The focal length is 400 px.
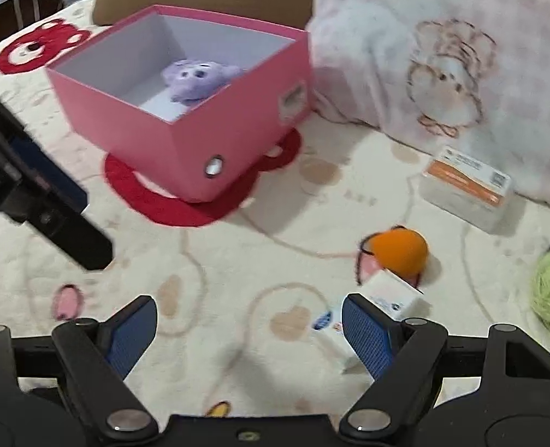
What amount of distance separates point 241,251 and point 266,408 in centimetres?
14.8

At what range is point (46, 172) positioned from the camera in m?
0.20

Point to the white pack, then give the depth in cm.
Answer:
(394,297), 30.5 cm

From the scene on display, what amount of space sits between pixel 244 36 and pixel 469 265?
37.3 centimetres

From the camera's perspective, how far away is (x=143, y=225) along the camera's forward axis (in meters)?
0.39

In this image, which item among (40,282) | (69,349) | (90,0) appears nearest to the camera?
(69,349)

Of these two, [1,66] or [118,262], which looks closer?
[118,262]

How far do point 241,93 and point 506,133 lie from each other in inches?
10.66

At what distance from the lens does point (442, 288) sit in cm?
32.3

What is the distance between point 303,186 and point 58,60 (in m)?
0.37

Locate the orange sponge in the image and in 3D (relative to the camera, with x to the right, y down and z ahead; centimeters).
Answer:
(400,251), at (10.3, 2.3, 32.3)

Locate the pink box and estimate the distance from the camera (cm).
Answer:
[143, 139], 37.5 cm

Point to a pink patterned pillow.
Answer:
(498, 24)

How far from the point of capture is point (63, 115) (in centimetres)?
55.5

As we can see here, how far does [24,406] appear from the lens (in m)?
0.05

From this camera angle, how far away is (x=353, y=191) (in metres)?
0.41

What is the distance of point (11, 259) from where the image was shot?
1.191 feet

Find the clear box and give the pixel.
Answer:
[468, 185]

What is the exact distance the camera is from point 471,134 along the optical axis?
1.239 feet

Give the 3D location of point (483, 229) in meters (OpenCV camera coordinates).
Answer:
(0.199, 0.007, 0.354)

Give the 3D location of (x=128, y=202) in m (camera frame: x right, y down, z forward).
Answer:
(-0.155, -0.022, 0.412)

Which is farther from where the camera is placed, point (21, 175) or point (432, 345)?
point (21, 175)
